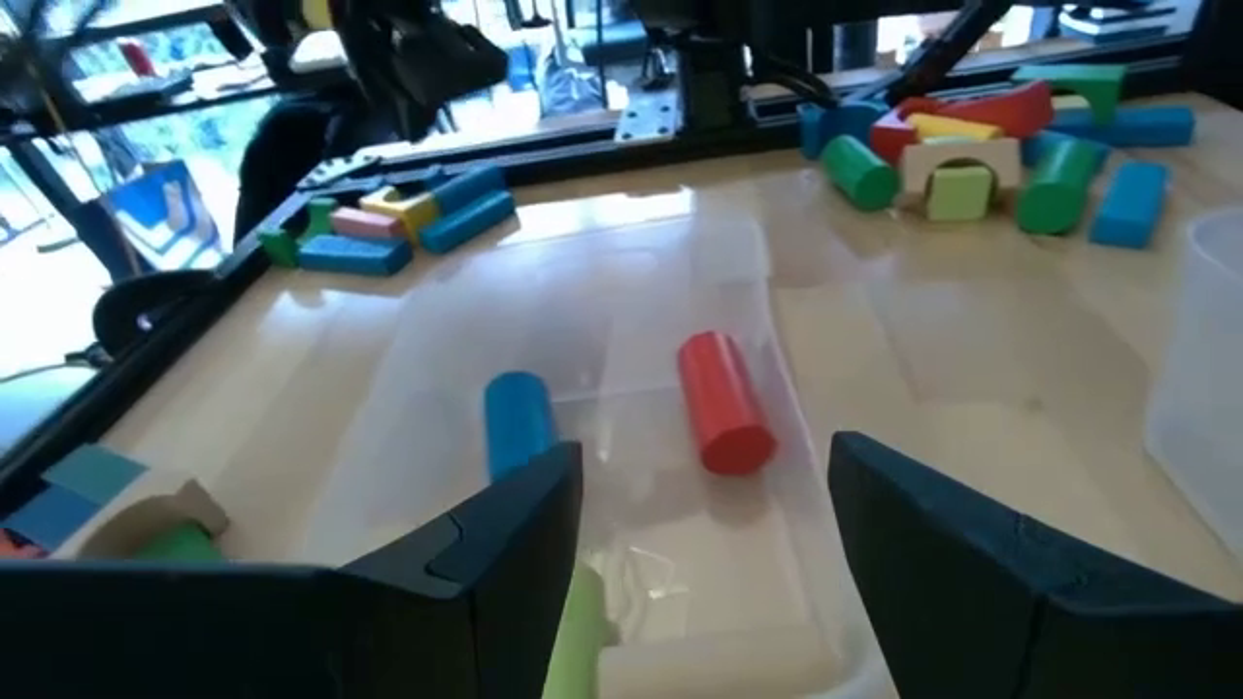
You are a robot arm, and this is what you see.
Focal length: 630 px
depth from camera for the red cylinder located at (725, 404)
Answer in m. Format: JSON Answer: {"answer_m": 0.242}
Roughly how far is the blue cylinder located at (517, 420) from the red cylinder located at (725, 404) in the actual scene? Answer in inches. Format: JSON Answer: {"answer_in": 3.3}
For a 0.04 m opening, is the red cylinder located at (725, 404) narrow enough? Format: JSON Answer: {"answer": true}
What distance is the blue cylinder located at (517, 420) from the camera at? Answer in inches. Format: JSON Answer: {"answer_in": 10.0}
